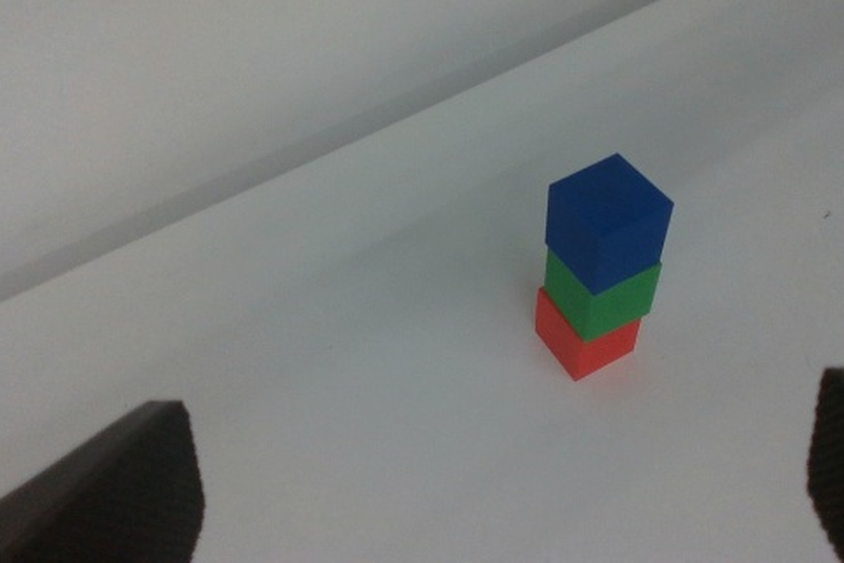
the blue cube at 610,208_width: 0.07 meters
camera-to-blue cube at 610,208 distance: 0.42 meters
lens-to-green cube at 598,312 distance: 0.46 meters
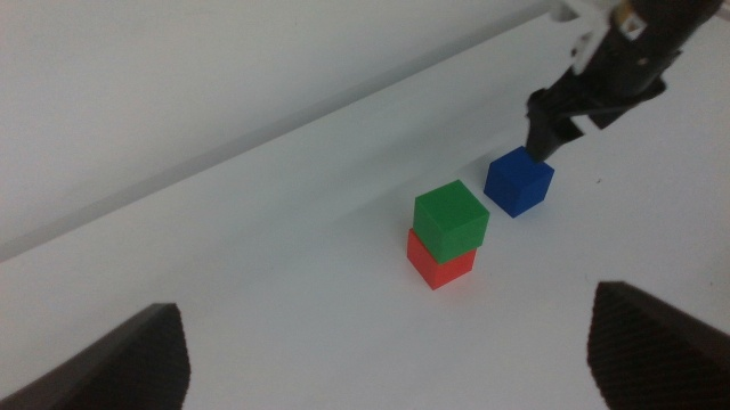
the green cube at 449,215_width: 0.07 meters
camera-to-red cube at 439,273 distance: 0.50 meters
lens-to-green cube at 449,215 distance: 0.46 meters
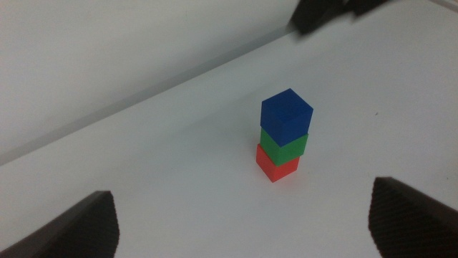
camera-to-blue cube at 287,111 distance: 0.42 meters
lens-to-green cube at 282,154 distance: 0.46 meters
